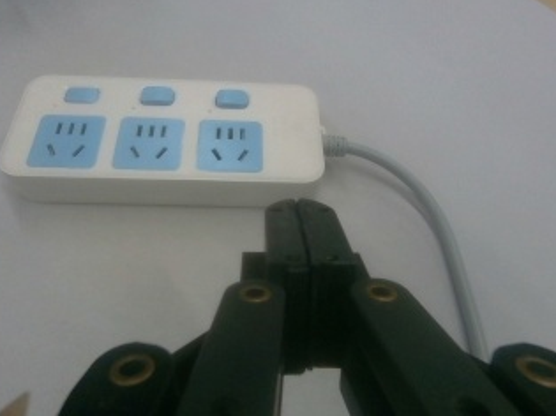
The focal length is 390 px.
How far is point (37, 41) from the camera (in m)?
0.271
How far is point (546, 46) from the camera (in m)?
0.314
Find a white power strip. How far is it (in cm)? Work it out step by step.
Location: (119, 140)
Endpoints: (8, 137), (322, 144)
Apparent span = sqrt((322 - 8)^2 + (144 - 137)^2) = 314 px
True span ≈ 16.5 cm
Depth = focal length * true span / apparent span = 390 * 16.5 / 314 = 20.5 cm
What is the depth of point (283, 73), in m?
0.276
